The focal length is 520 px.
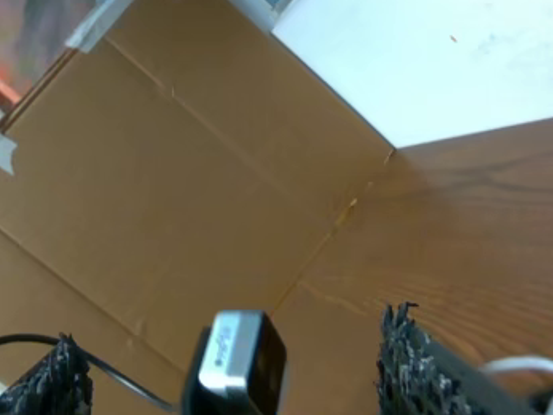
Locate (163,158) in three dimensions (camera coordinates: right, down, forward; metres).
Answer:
(-0.209, -0.089, 0.932)

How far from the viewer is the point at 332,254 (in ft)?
3.18

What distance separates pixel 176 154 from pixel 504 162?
534 mm

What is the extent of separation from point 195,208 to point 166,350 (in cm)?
26.3

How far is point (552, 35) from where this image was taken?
0.61 metres

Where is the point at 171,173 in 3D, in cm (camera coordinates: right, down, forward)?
(-19.5, -6.3, 93.6)

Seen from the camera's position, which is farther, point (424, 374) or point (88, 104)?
point (88, 104)

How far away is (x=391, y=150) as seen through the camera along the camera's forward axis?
1082 mm

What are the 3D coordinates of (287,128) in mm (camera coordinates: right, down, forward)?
(19, -154, 1009)

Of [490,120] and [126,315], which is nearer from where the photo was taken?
[490,120]

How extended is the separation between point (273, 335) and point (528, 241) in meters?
0.45

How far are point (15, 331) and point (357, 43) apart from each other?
0.76m

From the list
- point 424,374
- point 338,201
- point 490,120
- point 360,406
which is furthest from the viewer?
point 338,201

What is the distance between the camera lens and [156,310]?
3.046ft

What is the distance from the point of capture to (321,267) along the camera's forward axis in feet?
3.17

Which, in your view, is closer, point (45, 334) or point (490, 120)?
point (490, 120)

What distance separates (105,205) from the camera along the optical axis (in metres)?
0.90

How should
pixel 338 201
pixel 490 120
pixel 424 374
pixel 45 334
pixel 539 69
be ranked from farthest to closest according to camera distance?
pixel 338 201
pixel 45 334
pixel 490 120
pixel 539 69
pixel 424 374

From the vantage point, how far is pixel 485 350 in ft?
1.76

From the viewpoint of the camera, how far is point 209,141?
959 mm

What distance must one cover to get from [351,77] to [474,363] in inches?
22.97

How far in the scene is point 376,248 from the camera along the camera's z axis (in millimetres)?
857

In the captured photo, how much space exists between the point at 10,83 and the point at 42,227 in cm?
25.9
